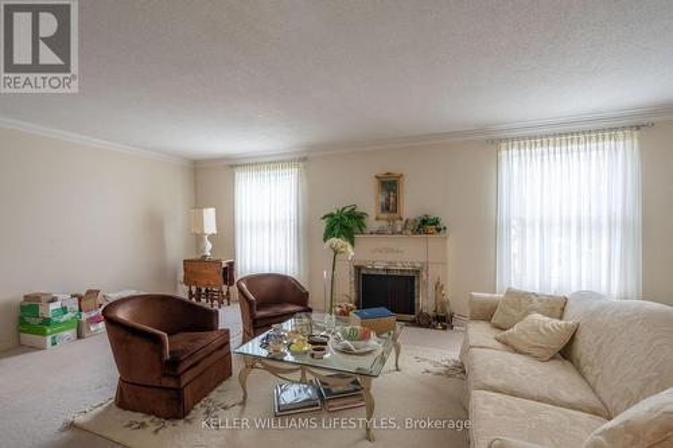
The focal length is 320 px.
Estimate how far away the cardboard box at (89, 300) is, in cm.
405.9
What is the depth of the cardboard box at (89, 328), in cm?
396.7
